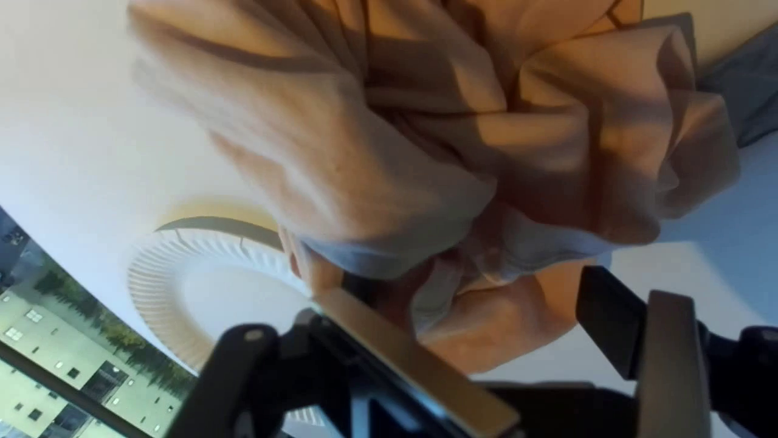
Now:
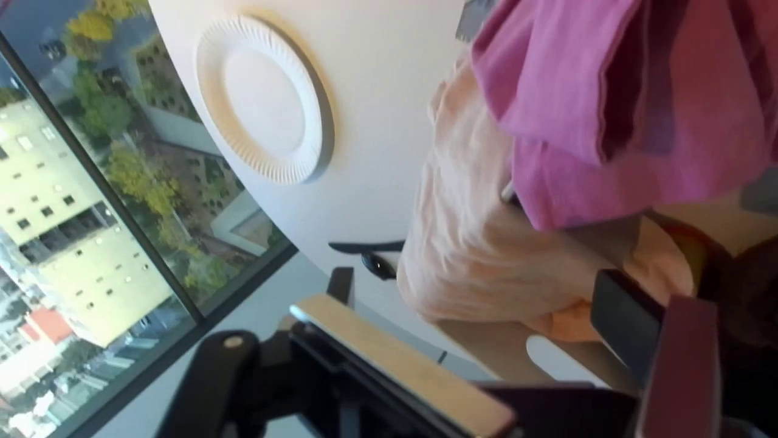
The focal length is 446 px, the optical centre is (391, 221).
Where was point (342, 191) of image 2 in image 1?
hidden
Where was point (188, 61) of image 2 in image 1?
[121, 294]
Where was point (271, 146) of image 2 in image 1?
hidden
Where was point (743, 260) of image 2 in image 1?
out of view
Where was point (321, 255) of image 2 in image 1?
out of view
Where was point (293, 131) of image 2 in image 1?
hidden
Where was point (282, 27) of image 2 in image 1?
[256, 219]
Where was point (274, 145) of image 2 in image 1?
hidden
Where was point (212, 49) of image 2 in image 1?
[150, 278]
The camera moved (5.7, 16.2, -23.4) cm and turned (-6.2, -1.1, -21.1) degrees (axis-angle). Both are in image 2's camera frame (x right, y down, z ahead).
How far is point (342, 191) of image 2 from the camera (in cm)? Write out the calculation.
Same point in image 1: hidden, so can't triangulate
Depth ≈ 61.6 cm
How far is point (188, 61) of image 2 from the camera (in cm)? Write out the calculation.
Same point in image 1: (121, 294)
Lens distortion: small
Without the rotation = (121, 294) rotated by (6.2, 1.1, 21.1) degrees = (133, 147)
Shift in y = 147 − 61 = 86 px
Pixels from centre = 147 − 221 = -74 px
Depth = (focal length × move down − pixels from centre × move ahead) ÷ shift = (446 × 16.2 − (-74) × (-23.4)) ÷ 86 = (7225.2 − 1731.6) ÷ 86 = 5493.6 ÷ 86 = 63.9 cm
